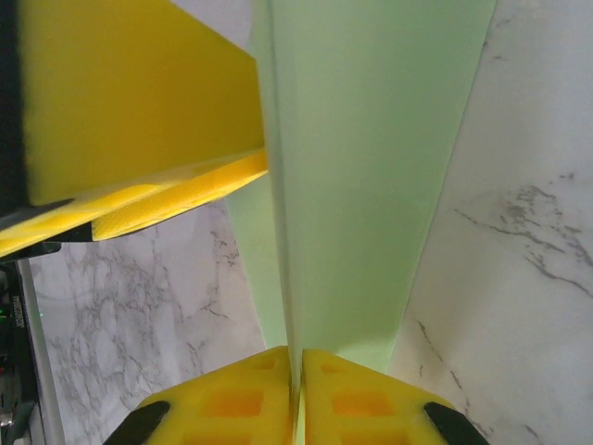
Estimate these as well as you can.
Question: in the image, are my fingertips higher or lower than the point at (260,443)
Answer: higher

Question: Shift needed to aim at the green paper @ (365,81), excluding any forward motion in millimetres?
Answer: right: 19 mm and up: 66 mm

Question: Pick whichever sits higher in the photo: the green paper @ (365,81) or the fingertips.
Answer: the green paper @ (365,81)

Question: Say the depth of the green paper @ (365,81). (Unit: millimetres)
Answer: 105 mm

